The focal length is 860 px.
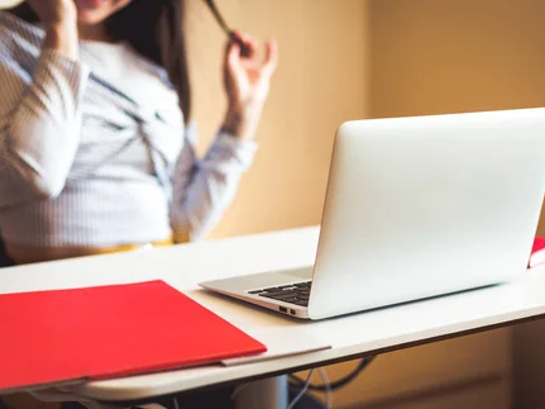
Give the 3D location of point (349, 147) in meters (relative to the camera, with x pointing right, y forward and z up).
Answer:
(0.09, 0.99, 0.07)

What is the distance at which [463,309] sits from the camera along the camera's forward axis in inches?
44.4

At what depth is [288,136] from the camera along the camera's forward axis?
2.55 metres

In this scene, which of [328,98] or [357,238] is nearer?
[357,238]

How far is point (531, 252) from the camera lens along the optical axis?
1371 mm

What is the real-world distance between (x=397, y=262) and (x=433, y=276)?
0.26 ft

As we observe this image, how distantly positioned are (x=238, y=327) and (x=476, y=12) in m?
1.60

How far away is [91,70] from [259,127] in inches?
21.5

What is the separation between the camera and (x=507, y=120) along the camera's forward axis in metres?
1.11

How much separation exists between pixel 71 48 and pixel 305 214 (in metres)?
0.90

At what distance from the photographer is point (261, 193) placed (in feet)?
8.24

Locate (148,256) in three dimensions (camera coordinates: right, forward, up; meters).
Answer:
(-0.22, 1.56, -0.09)

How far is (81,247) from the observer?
7.11 feet

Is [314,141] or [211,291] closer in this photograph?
[211,291]

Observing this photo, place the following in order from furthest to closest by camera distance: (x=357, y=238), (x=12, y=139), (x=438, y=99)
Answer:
(x=438, y=99)
(x=12, y=139)
(x=357, y=238)

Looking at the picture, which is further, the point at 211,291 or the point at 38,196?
the point at 38,196

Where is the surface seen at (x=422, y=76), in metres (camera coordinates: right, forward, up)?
(0.45, 2.57, 0.39)

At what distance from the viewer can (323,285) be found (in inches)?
41.1

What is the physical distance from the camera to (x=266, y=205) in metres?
2.53

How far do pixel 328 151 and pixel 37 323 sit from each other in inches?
65.2

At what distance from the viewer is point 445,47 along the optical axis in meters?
2.48

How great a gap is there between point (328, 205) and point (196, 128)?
54.4 inches

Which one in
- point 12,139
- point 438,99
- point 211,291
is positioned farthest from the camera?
point 438,99
